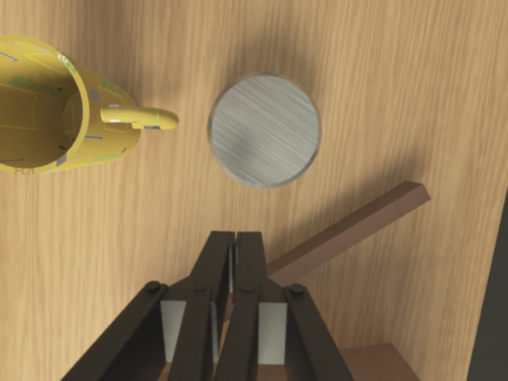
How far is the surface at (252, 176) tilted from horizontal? about 0°
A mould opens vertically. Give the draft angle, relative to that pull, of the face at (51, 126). about 3°
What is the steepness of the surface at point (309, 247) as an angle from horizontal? about 89°
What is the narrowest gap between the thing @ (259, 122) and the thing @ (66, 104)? about 20 millimeters
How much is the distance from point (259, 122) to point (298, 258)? about 111 millimeters
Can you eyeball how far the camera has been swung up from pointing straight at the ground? about 8°
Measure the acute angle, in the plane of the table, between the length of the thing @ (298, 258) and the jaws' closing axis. about 32°
